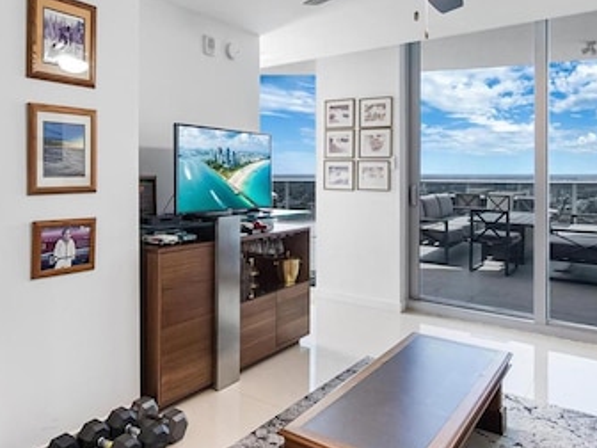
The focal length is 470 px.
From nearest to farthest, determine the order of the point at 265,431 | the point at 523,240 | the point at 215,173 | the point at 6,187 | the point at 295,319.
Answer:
the point at 6,187, the point at 265,431, the point at 215,173, the point at 295,319, the point at 523,240

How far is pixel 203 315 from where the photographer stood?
2.98 m

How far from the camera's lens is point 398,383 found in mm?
2222

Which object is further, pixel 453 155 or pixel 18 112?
pixel 453 155

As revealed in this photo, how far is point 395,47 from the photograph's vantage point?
4.62 m

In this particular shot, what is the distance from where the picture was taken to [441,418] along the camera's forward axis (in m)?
1.93

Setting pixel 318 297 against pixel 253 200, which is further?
pixel 318 297

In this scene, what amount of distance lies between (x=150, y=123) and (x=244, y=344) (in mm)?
1663

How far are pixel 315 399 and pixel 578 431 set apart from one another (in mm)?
1405

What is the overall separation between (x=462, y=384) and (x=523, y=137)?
2816mm

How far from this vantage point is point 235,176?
3.31m

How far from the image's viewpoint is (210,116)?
3551 mm

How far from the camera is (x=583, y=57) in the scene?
4.04 m

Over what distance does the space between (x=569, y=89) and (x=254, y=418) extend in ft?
11.9

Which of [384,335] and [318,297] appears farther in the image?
[318,297]

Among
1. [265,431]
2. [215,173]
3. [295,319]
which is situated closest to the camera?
[265,431]

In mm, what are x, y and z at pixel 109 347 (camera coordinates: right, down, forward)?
(-1039, 660, 2594)

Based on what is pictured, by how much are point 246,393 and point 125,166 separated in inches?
62.8

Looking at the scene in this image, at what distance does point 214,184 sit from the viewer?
3.13m

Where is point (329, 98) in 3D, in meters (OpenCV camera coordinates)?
(0.33, -1.40, 5.08)

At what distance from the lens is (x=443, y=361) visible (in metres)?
2.47

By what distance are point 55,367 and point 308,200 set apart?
155 inches

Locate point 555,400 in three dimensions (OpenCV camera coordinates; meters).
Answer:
(1.53, 1.04, 3.05)
